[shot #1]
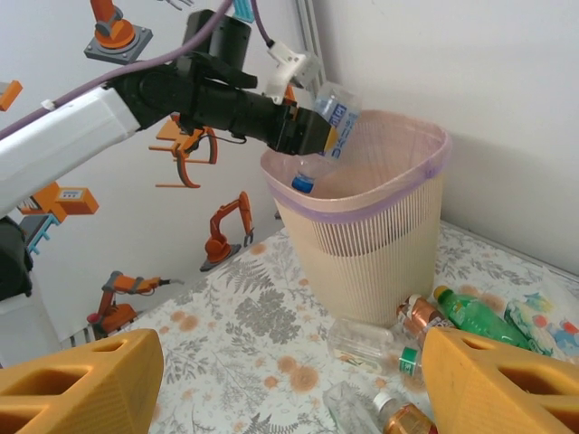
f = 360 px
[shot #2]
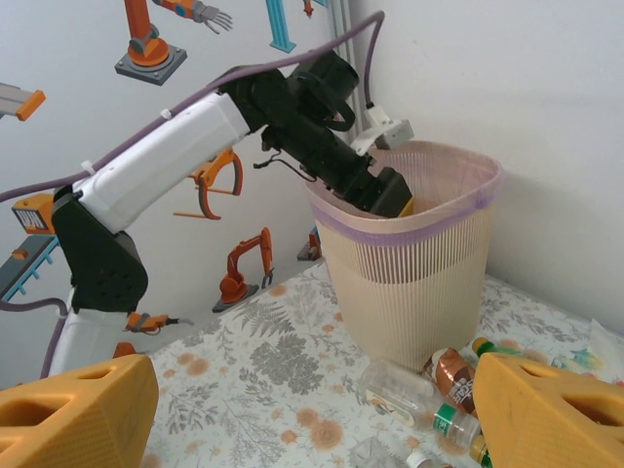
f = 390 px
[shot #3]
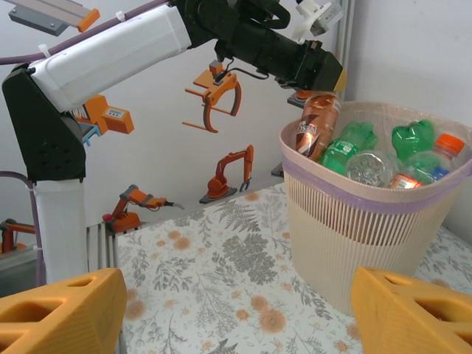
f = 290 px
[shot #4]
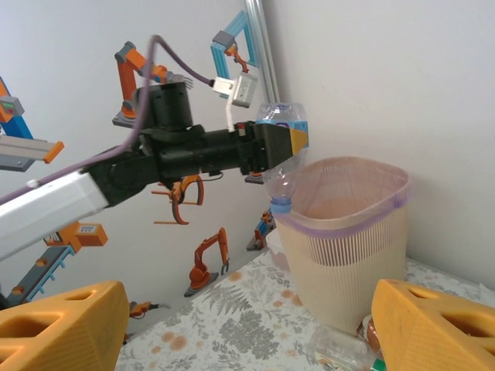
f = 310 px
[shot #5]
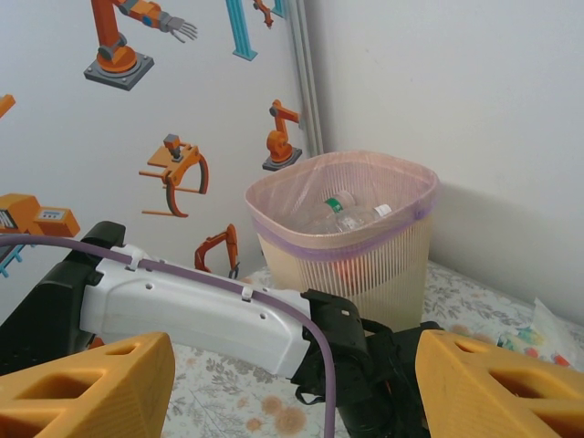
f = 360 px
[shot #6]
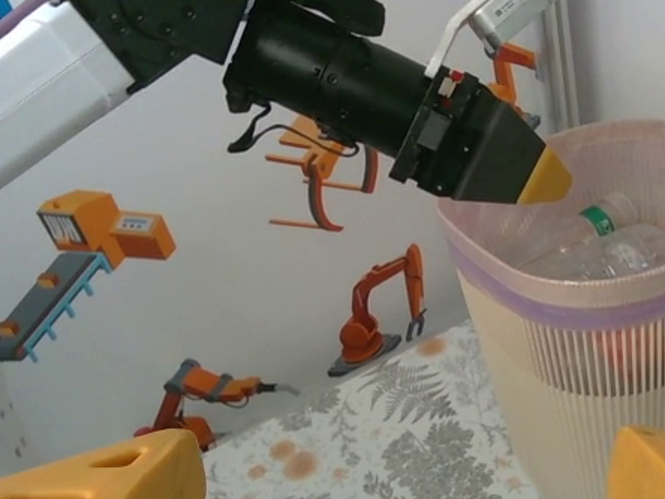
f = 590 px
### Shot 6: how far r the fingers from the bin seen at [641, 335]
32.2 cm.

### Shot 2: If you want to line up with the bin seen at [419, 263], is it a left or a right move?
Right.

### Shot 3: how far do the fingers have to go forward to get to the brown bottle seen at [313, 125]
37.2 cm.

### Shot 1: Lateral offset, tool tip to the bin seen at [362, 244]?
9.6 cm to the right.

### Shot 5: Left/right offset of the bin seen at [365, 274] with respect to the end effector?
9.1 cm to the right.

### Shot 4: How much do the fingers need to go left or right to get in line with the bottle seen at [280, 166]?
4.3 cm to the right.

